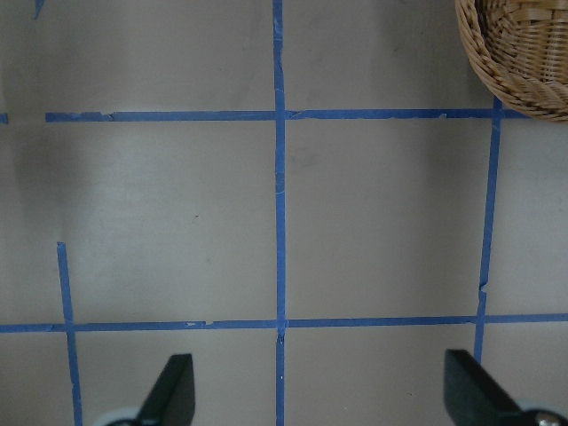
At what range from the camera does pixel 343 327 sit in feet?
1.593

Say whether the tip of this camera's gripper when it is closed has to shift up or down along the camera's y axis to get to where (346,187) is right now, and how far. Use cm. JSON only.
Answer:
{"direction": "up", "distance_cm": 8.6}

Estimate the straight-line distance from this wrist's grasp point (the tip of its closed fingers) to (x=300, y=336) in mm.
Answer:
338

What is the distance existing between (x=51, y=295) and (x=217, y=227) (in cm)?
20.8

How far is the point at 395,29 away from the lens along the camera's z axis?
428mm

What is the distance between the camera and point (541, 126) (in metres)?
0.450

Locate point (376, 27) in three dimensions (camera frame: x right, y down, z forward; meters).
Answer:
(0.094, -0.192, 0.427)

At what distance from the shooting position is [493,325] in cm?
49.1

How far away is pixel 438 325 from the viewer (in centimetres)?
48.8

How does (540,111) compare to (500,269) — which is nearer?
(540,111)

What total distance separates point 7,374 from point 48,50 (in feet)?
1.229

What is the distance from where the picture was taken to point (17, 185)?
1.466ft

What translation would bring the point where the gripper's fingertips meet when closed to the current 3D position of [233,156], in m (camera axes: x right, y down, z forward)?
(-0.068, -0.119, 0.286)

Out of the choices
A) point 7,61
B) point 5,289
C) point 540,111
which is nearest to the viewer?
point 540,111

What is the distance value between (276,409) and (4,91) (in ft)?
1.537

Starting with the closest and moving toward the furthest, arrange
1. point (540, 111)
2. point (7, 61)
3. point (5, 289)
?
point (540, 111) < point (7, 61) < point (5, 289)

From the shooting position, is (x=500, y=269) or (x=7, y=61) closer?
(x=7, y=61)

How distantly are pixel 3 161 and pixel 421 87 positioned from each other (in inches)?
17.90

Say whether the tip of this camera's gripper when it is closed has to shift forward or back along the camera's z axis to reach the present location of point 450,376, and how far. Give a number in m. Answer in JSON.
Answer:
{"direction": "back", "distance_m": 0.020}

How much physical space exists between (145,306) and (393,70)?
379 mm

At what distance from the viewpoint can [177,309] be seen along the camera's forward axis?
47.6cm

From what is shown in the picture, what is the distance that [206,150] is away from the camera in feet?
1.459

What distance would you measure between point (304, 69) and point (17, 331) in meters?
0.441

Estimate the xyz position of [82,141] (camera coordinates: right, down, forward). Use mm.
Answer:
(-217, -76, 440)

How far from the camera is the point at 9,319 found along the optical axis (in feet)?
1.554

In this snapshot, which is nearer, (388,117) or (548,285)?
(388,117)

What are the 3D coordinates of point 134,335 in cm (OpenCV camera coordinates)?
(-17.6, 14.2, 48.1)
